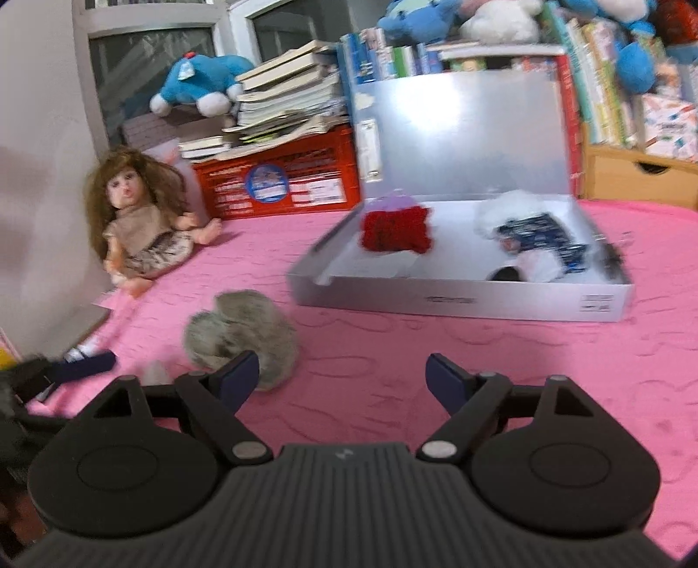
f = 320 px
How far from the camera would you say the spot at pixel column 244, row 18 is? I'd say 0.641 meters.
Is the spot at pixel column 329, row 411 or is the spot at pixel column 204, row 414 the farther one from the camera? Farther: the spot at pixel column 329, row 411
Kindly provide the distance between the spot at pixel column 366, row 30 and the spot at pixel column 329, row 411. Roughly 0.513 meters.
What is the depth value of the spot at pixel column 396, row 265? Roughly 0.340 meters from the viewpoint.
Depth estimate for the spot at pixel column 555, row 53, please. 0.317 meters from the camera.
